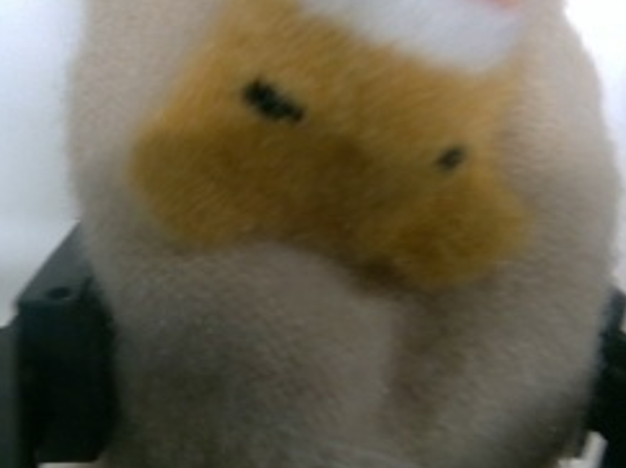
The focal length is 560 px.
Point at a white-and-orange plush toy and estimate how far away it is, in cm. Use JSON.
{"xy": [355, 265], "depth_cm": 7.3}
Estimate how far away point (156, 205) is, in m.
0.071
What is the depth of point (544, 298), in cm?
7.1
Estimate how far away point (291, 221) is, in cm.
7.1
